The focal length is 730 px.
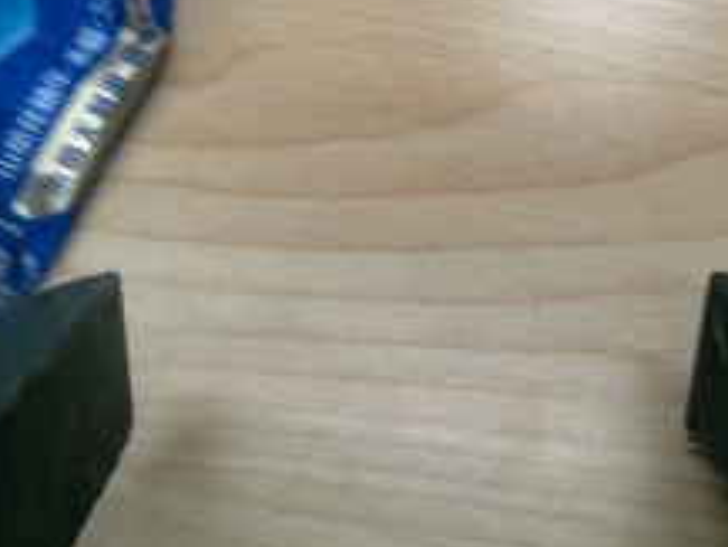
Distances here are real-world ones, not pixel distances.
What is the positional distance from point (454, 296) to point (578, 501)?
3.5 centimetres

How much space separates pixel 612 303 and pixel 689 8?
0.226 ft

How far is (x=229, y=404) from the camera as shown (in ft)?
0.36

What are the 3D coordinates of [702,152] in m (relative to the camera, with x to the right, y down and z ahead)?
(0.058, -0.021, 0.126)

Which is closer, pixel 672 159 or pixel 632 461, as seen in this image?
pixel 632 461

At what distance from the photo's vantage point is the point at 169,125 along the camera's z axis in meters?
0.14

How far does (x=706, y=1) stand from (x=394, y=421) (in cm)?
10.5

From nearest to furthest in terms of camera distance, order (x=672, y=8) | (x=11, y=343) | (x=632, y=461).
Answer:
(x=11, y=343) < (x=632, y=461) < (x=672, y=8)

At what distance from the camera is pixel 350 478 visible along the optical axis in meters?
0.10

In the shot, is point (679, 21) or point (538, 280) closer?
point (538, 280)

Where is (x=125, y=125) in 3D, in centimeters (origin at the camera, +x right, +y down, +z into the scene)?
(-4.6, -2.8, 13.8)

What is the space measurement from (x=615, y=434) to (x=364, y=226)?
51 millimetres

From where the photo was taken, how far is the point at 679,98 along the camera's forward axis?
132mm

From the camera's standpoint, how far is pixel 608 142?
0.13m

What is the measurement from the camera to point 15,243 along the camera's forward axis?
0.392 feet

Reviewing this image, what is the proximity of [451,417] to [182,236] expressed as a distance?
0.180 ft

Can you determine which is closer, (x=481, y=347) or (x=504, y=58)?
(x=481, y=347)

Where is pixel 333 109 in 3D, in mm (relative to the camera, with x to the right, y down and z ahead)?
(-6, -31, 137)

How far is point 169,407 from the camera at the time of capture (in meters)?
0.11

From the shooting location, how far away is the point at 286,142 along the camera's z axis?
0.439 ft

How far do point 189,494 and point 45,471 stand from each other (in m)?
0.04

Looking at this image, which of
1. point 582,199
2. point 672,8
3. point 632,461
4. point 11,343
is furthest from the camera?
point 672,8

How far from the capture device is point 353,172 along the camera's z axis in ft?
0.42
